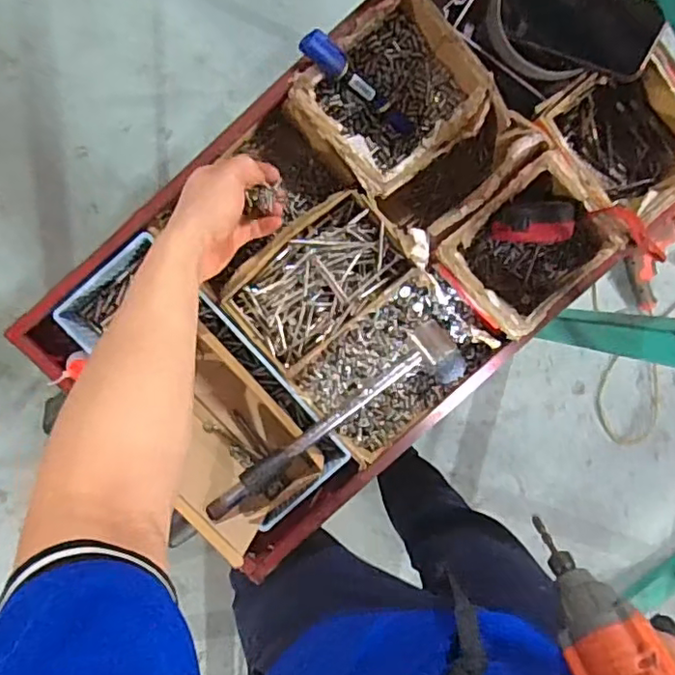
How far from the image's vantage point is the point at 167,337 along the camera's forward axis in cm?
42.7

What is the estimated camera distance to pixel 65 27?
1.185 meters

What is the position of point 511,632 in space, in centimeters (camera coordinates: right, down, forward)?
(16.0, 27.1, 53.6)

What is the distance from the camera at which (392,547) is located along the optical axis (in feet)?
4.097

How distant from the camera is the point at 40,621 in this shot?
0.816 ft

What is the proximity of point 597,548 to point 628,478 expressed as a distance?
17.6cm

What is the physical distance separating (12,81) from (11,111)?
0.054m

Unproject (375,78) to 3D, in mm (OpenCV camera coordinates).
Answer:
(37, -254, 607)

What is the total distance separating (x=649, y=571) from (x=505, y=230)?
114.6 centimetres

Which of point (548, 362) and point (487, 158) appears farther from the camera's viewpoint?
point (548, 362)

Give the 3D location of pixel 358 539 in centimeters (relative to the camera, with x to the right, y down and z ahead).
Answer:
(4.6, 43.3, 126.1)

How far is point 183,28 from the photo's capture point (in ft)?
3.995

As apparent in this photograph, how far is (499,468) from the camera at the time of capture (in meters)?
1.325

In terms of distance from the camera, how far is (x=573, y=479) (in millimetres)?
1350

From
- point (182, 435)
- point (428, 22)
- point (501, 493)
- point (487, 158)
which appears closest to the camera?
point (182, 435)

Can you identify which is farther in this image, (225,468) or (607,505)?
(607,505)

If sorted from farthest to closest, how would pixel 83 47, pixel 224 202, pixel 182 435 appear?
1. pixel 83 47
2. pixel 224 202
3. pixel 182 435

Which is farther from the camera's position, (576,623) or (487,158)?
(487,158)

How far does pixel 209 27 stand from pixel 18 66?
373 millimetres

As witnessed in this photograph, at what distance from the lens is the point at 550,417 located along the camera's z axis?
1.334m

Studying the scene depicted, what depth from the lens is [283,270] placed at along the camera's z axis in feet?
1.957

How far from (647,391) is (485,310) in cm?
92.7

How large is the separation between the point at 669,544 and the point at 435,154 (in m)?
1.213
